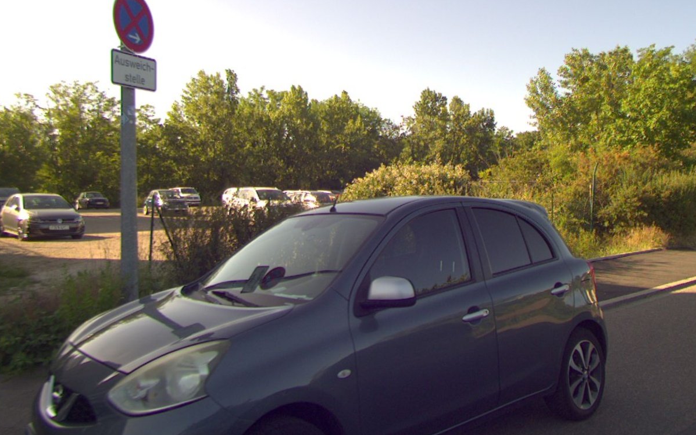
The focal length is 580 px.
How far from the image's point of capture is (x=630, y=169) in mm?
15654

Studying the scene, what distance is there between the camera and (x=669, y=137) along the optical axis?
724 inches

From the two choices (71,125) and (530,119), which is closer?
(530,119)

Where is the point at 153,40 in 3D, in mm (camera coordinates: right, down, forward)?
(-1981, -1738, 5769)

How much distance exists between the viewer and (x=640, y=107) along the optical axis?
705 inches

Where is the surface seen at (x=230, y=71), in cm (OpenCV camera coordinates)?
(-1553, -1851, 7492)

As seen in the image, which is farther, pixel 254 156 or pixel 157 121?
pixel 254 156

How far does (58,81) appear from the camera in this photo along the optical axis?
2630 inches

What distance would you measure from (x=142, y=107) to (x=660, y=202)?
6807 centimetres

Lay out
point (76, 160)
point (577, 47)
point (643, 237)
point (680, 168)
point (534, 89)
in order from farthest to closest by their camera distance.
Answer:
1. point (76, 160)
2. point (577, 47)
3. point (534, 89)
4. point (680, 168)
5. point (643, 237)

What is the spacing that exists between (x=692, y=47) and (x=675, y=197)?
107 ft

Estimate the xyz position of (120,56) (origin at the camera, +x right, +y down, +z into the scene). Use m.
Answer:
(-2.15, -1.47, 5.37)

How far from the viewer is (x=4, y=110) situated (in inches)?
1620

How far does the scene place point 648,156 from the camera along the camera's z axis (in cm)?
1642

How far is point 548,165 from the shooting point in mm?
27575

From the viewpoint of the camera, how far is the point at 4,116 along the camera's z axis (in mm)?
41018

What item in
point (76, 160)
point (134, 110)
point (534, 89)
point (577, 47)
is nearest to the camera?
point (534, 89)

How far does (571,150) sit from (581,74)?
10.7 metres

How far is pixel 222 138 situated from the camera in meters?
73.1

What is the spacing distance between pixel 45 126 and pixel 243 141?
23.9 m

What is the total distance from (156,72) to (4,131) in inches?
1651

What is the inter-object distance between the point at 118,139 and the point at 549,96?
51.9 m

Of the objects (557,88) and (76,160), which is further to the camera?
(76,160)
